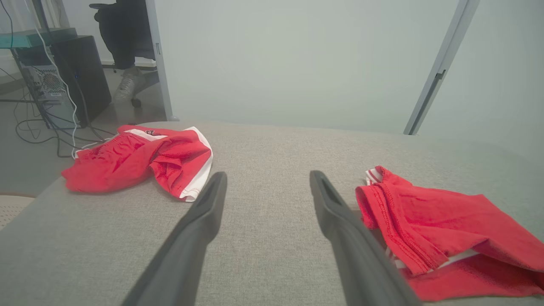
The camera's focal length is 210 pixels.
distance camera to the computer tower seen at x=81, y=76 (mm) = 1244
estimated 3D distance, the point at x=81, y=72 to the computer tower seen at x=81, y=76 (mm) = 28
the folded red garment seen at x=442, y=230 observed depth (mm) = 233
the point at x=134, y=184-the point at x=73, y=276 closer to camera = point at x=73, y=276
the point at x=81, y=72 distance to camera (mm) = 1245
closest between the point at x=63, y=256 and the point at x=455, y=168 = point at x=63, y=256
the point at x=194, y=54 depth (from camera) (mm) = 727
